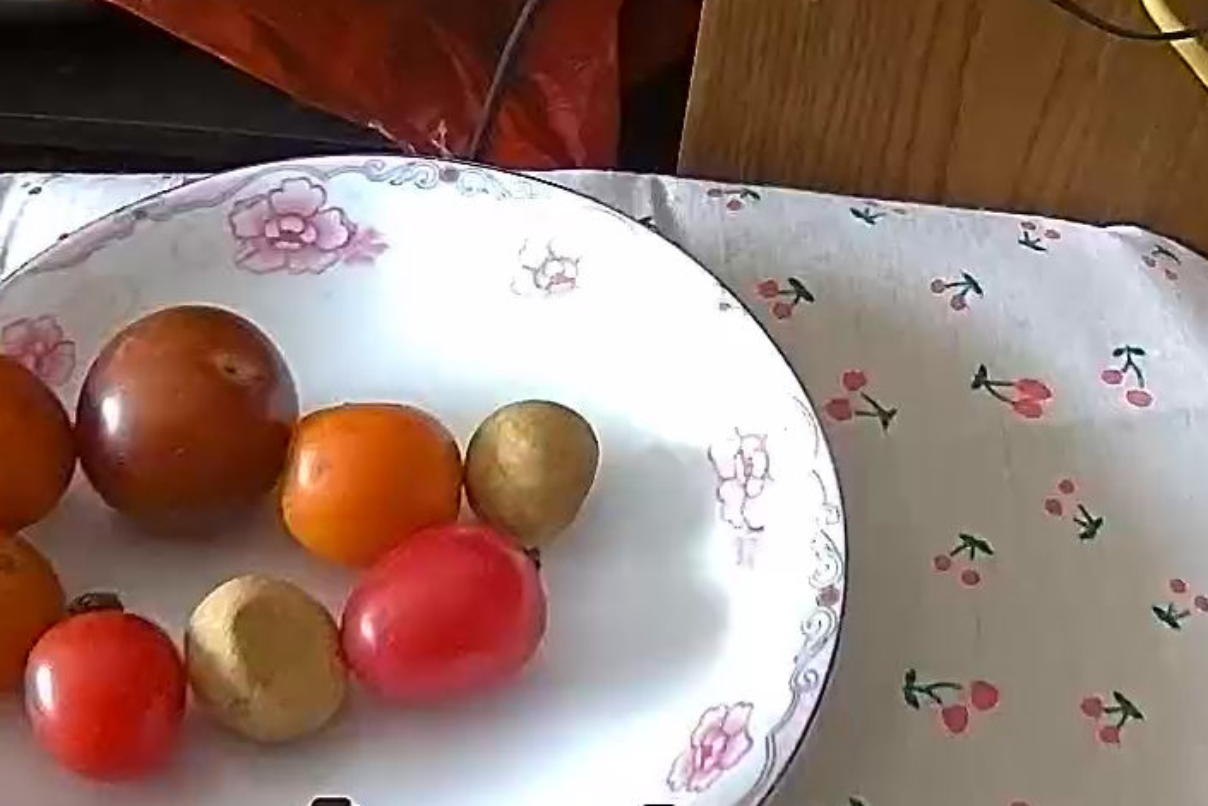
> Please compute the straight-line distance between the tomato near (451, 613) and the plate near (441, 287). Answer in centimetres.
roughly 8.8 cm
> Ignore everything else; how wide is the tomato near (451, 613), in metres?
roughly 0.034 m
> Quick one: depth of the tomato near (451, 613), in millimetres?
roughly 206 mm
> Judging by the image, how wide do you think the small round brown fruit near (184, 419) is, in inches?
roughly 1.6 in
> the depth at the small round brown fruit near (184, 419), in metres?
roughly 0.221 m
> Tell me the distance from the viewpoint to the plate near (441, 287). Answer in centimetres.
roughly 26.6 cm
